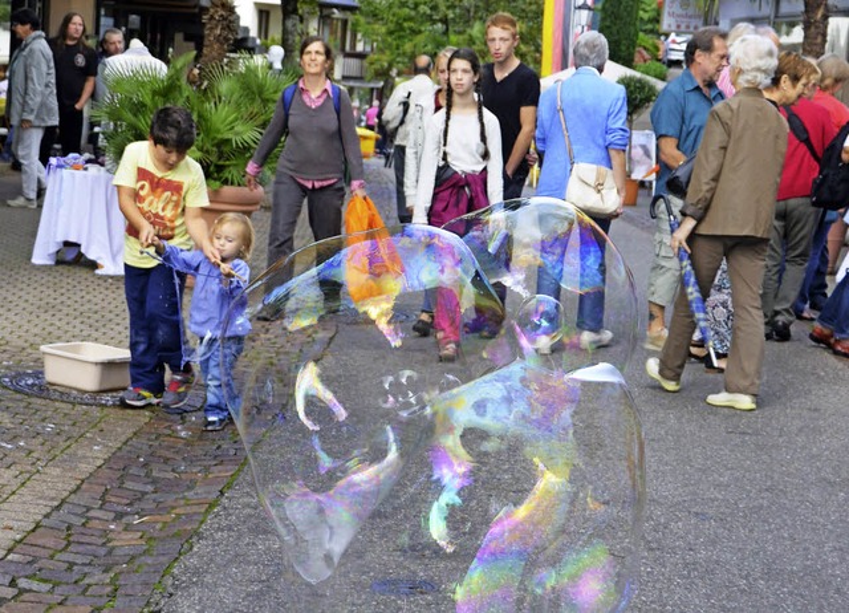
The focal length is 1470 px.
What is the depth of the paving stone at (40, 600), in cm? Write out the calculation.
Edge pixels: (17, 601), (58, 602)
Actual size ≈ 12.8 cm
Size in pixels = √((58 − 17)² + (602 − 601)²) = 41 px
Depth = focal length × actual size ÷ size in pixels = 1470 × 12.8 ÷ 41 = 458.9 cm
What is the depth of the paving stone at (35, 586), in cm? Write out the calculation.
Edge pixels: (11, 583), (53, 586)
Actual size ≈ 13.3 cm
Size in pixels = √((53 − 11)² + (586 − 583)²) = 42 px
Depth = focal length × actual size ÷ size in pixels = 1470 × 13.3 ÷ 42 = 465.5 cm
